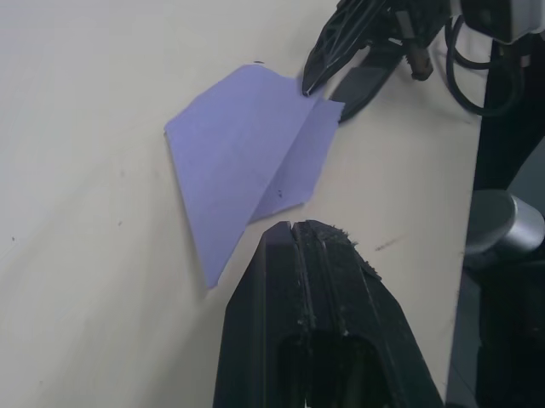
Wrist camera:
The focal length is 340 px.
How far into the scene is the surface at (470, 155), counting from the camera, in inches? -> The camera is 9.2 in from the surface at (470, 155).
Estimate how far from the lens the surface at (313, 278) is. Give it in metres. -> About 0.064 m from the camera.
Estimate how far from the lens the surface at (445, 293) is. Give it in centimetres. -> I'd say 17.6 cm.
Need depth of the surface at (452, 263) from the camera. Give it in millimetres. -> 189 mm.
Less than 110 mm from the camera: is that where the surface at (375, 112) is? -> nope
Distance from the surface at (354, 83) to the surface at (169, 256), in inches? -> About 6.3 in.
